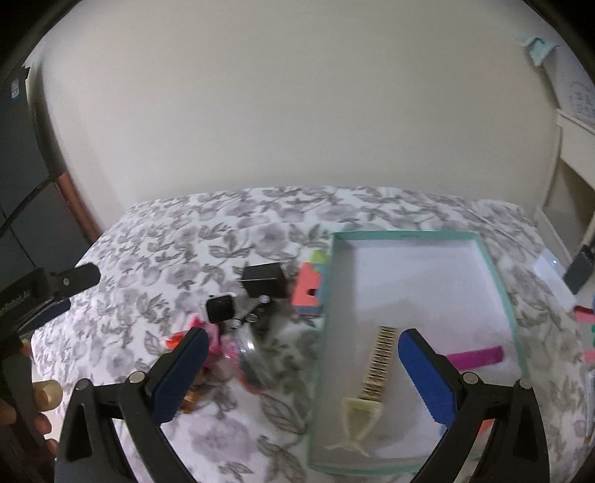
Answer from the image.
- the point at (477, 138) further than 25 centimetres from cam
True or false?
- True.
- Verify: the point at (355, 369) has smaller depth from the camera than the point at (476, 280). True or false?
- True.
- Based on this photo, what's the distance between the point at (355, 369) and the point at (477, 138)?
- 49.9 centimetres.
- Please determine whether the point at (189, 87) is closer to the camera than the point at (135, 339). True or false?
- False.
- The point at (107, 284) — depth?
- 39.3 centimetres.
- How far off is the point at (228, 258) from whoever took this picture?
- 37.9 centimetres.
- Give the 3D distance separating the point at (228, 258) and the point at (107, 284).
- 33.8 centimetres.
